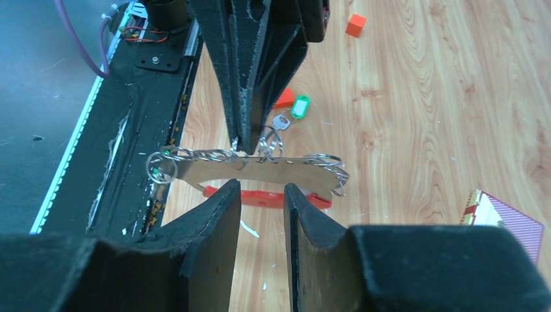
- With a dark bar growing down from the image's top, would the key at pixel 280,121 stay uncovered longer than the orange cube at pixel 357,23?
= yes
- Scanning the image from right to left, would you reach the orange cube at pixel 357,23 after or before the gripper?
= before
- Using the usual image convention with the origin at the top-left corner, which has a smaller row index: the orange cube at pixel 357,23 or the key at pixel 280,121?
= the orange cube
